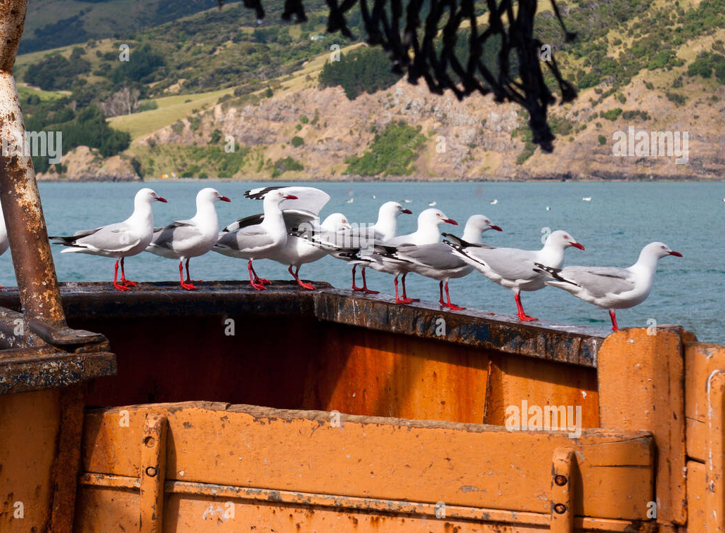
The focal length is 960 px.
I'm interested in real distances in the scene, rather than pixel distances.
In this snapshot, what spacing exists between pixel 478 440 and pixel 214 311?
319 cm

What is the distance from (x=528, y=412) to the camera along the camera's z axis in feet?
18.5

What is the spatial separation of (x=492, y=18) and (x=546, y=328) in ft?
11.2

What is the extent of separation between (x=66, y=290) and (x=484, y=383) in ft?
9.82

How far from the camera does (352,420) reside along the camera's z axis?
4319 millimetres

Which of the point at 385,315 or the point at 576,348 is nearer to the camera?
the point at 576,348

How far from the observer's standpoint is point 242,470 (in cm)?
438

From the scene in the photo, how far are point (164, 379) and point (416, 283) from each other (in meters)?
50.9

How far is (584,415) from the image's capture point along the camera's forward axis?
5361mm

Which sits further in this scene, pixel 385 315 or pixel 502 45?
pixel 385 315

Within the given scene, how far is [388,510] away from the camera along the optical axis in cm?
428

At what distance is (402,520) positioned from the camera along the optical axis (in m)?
4.28

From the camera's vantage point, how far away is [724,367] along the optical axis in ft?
13.1

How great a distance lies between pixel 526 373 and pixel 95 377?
2545 millimetres

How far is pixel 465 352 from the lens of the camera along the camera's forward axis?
612 centimetres

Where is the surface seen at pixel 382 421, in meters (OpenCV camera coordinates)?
(0.09, 0.69, 4.31)

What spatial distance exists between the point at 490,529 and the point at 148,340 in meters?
3.41

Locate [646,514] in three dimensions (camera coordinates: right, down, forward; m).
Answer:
(1.22, 1.06, 4.16)

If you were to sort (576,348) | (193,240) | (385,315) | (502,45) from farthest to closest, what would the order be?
1. (193,240)
2. (385,315)
3. (576,348)
4. (502,45)

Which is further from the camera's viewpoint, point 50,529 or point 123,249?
point 123,249

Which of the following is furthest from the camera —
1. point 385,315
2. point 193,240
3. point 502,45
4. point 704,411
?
point 193,240

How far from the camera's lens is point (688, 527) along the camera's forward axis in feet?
13.4

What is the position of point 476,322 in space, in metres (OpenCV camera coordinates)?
(0.69, 0.34, 5.89)
